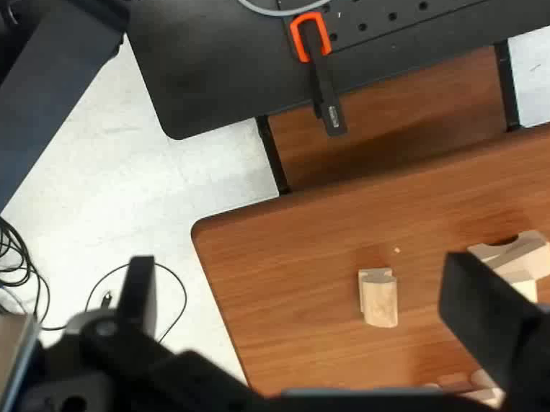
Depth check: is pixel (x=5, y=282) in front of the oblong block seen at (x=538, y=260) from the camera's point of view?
no
